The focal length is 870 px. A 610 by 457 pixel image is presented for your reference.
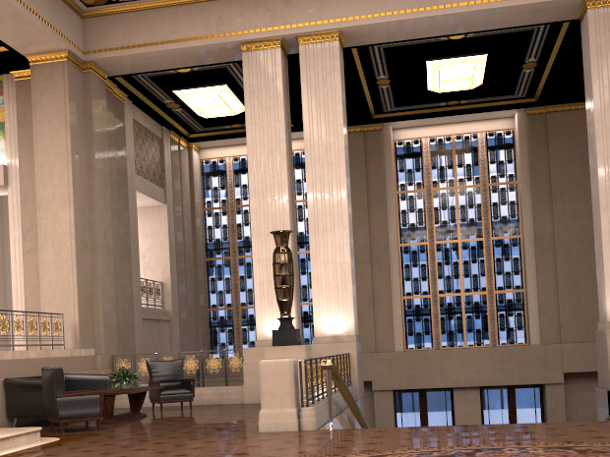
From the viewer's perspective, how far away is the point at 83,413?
415 inches

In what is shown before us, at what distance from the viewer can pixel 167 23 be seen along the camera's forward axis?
1582cm

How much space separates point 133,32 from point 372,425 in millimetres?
11136

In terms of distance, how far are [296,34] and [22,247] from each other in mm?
6316

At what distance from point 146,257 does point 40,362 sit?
297 inches

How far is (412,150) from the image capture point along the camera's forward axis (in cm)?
2247

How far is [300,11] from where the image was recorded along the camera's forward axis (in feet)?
50.7

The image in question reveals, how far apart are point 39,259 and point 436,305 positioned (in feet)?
34.6

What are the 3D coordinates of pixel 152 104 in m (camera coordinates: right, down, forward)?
(-3.40, -2.75, 19.57)

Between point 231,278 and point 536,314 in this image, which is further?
point 231,278

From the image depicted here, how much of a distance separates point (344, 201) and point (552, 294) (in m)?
8.06

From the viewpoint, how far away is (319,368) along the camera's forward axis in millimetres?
10795

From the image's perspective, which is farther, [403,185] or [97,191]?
[403,185]

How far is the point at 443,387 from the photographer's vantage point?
20.6 metres

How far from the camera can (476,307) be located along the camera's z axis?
2173 cm

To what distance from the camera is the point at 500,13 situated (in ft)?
49.9

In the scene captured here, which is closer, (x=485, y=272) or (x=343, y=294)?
(x=343, y=294)

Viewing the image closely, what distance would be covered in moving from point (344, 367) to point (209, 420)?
2843 millimetres

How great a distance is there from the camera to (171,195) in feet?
69.0

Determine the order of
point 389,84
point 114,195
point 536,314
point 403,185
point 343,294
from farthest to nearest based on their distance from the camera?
point 403,185 → point 536,314 → point 389,84 → point 114,195 → point 343,294

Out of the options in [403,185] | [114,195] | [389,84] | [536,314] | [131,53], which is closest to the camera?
[131,53]

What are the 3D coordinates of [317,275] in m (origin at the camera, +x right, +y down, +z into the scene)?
(0.21, 0.82, 15.02)

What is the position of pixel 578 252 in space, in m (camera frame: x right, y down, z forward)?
(6.42, 0.59, 20.92)
